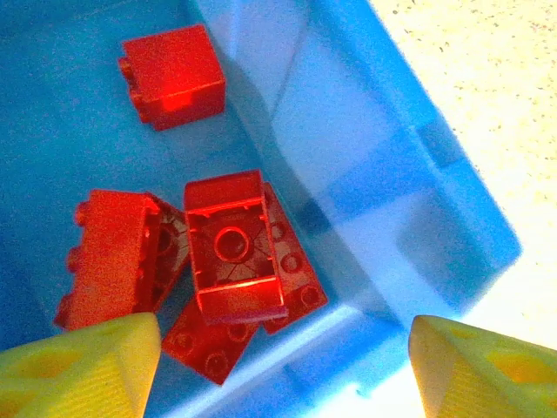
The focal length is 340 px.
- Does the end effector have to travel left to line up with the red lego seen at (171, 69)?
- yes
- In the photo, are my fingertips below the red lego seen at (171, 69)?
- yes
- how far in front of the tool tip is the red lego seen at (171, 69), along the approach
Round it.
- about 4 in
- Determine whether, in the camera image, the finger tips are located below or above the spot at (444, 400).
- above
